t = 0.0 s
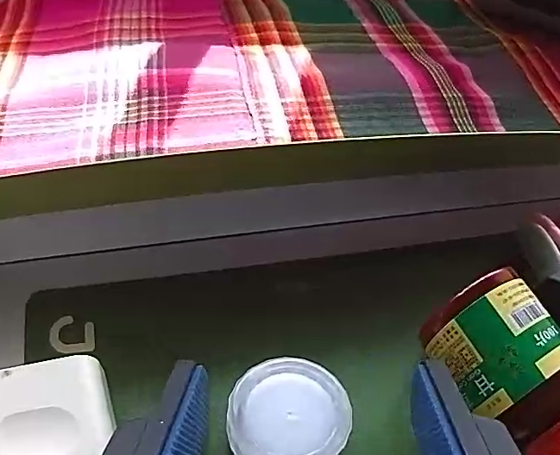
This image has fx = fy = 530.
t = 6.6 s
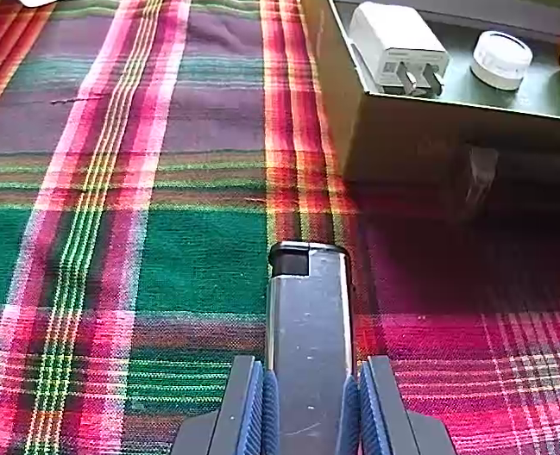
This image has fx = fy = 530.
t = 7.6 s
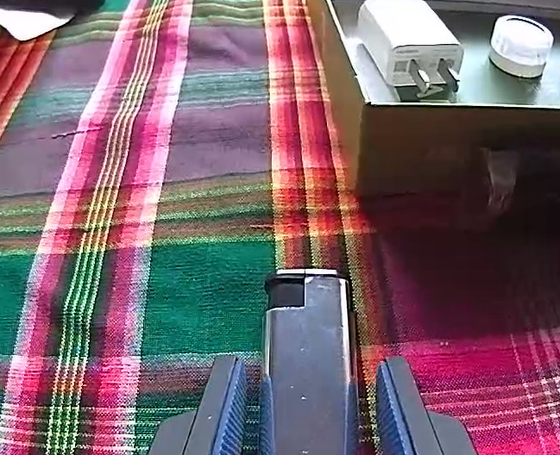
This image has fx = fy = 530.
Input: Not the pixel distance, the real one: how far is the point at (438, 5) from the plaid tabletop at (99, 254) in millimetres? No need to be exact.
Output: 211 mm.
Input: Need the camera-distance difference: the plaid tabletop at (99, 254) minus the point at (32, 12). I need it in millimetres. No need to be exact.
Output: -87 mm.
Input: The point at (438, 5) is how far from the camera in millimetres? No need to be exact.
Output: 255 mm.
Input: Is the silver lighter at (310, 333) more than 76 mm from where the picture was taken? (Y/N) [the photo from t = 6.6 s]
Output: Y.
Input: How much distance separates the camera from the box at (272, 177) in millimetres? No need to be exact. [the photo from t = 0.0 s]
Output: 144 mm.
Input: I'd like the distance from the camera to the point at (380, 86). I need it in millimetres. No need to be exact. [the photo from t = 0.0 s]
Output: 219 mm.
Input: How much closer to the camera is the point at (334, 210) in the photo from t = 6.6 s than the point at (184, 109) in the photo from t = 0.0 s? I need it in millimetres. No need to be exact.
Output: 28 mm.
